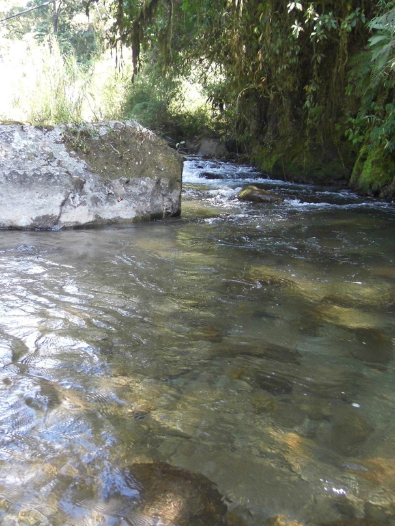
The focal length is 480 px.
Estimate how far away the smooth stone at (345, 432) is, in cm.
191.7
